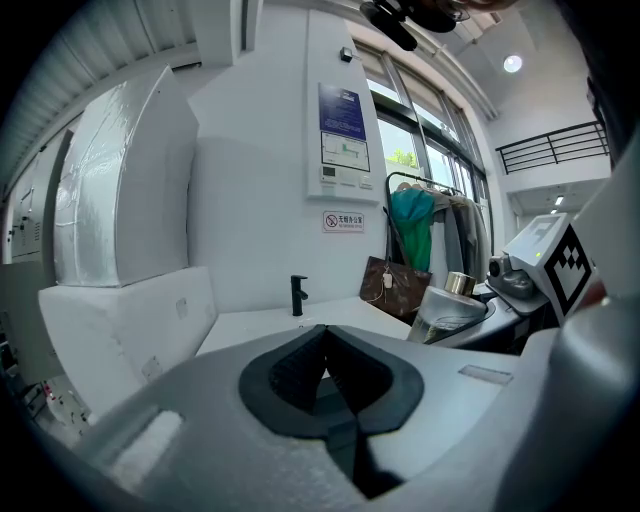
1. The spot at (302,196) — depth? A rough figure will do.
29 inches
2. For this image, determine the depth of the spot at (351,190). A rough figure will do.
30 inches
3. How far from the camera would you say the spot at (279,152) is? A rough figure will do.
27 inches
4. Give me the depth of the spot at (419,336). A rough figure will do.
5 inches
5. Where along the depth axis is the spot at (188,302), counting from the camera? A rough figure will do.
16 inches
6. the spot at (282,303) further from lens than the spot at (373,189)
no
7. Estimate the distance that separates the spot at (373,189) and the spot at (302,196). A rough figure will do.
16 inches
